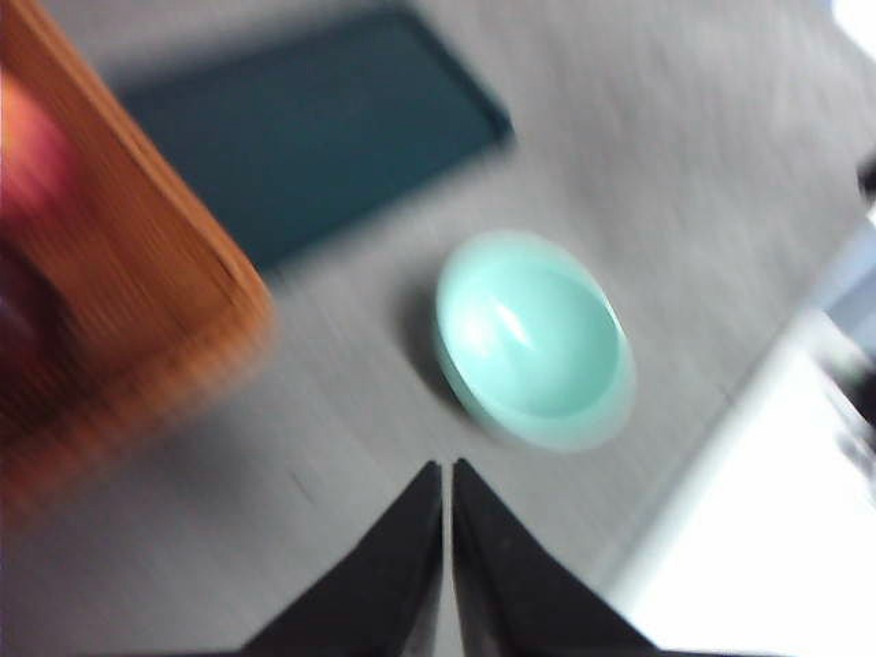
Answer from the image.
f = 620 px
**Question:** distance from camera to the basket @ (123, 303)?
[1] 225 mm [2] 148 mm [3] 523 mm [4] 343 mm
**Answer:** 4

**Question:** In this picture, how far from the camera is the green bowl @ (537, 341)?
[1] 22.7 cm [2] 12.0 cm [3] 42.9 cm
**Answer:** 3

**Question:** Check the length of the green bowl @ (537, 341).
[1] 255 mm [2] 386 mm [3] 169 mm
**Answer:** 3

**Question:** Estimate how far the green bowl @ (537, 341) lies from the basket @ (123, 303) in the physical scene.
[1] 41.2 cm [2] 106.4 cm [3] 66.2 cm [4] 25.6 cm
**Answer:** 4

